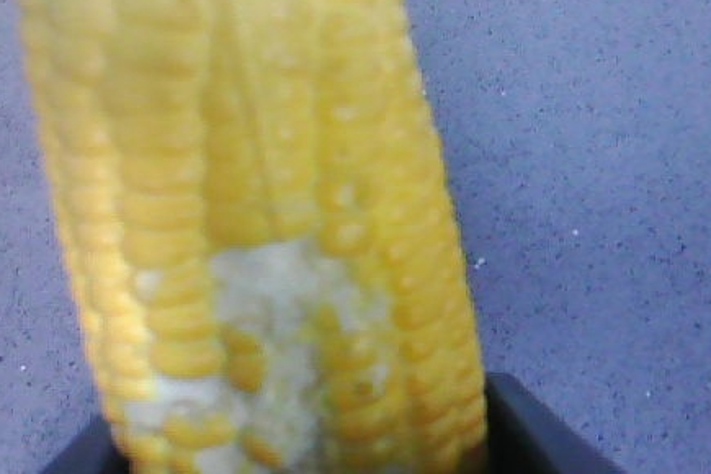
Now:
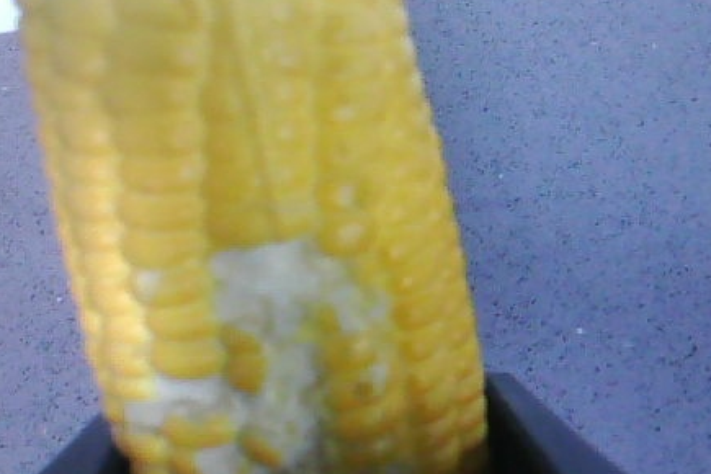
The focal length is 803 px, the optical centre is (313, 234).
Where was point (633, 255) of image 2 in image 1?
[627, 163]
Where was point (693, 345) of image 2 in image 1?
[682, 243]
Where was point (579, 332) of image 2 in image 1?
[574, 232]
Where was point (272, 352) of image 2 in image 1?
moved
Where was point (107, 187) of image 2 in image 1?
moved
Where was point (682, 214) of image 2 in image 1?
[674, 126]
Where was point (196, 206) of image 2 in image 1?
moved
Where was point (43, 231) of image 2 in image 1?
hidden
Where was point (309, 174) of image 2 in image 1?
moved
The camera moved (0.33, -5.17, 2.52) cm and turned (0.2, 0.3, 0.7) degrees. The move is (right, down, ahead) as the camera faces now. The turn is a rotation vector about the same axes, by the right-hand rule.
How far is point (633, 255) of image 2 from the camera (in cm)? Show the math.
Match in image 1: (627, 163)
Lens distortion: small
Without the rotation = (627, 163) rotated by (-0.2, -0.3, -0.7) degrees = (621, 162)
Shift in y = 162 - 255 = -93 px
Pixels from centre = 162 - 234 = -72 px
Depth = (focal length * move down - pixels from centre * move ahead) / shift = (803 * (-5.17) - (-72) * 2.52) / (-93) = (-4151.51 - (-181.44)) / (-93) = -3970.07 / (-93) = 42.7 cm
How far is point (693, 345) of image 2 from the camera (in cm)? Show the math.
Match in image 1: (682, 243)
Lens distortion: small
Without the rotation = (682, 243) rotated by (-0.2, -0.3, -0.7) degrees = (677, 241)
Shift in y = 241 - 345 = -104 px
Pixels from centre = 241 - 234 = 7 px
Depth = (focal length * move down - pixels from centre * move ahead) / shift = (803 * (-5.17) - 7 * 2.52) / (-104) = (-4151.51 - 17.64) / (-104) = -4169.15 / (-104) = 40.1 cm
